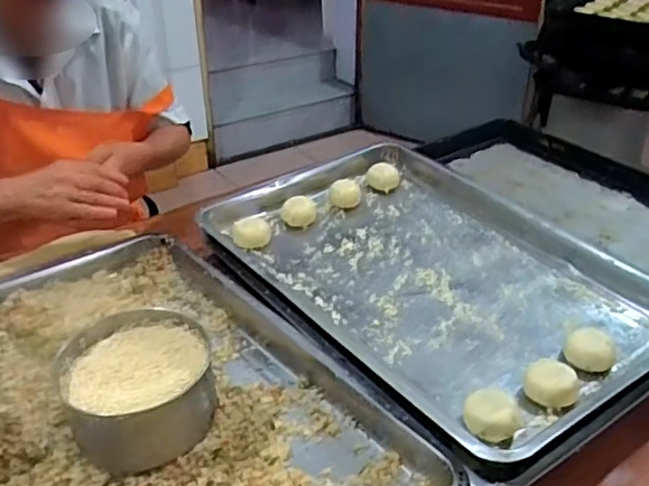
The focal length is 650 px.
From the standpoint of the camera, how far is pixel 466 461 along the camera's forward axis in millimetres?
594

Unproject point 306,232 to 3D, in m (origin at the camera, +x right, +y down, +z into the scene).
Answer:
(-0.027, -0.016, 0.979)

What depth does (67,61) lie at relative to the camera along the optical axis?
0.982 metres

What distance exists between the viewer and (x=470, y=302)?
32.76 inches

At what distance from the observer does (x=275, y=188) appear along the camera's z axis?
3.325 feet

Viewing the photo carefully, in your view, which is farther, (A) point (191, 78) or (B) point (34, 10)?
(A) point (191, 78)

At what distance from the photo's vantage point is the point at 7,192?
86.1 cm

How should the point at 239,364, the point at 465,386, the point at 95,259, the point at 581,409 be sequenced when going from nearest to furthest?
the point at 581,409, the point at 465,386, the point at 239,364, the point at 95,259

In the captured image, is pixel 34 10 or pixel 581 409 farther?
pixel 34 10

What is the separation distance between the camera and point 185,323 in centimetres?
65.8

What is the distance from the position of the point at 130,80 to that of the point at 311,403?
0.624 meters

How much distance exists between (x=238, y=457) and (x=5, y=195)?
1.594 ft

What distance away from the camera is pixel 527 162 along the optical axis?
150.8 centimetres

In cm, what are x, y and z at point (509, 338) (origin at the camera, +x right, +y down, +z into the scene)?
(22.3, 11.6, 77.0)

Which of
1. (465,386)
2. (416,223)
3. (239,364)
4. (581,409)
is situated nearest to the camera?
(581,409)

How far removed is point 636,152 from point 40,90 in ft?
7.288

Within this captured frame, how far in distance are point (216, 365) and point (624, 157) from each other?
7.150ft

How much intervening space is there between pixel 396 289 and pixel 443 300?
0.064m

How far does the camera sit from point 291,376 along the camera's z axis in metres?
0.744

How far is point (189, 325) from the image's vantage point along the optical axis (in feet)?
2.152

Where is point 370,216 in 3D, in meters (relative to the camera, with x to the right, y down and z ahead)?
(0.073, -0.041, 1.017)

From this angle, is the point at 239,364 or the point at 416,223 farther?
the point at 416,223

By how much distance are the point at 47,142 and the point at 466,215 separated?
0.660 m
